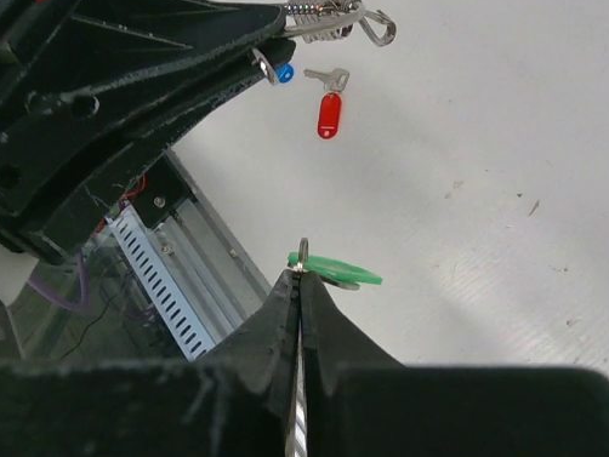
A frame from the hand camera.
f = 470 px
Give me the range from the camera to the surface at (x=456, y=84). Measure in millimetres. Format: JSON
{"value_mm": 446}
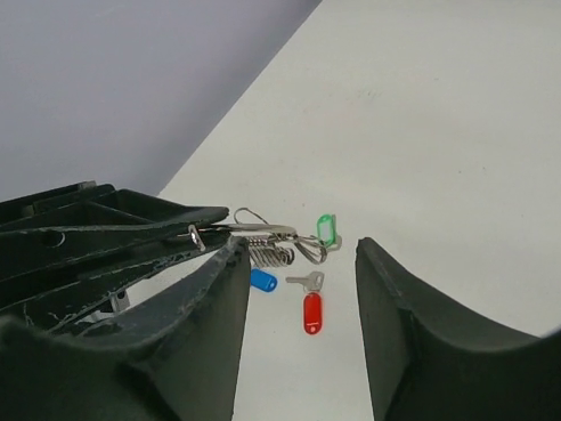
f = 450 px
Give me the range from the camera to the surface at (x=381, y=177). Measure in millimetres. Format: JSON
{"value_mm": 571}
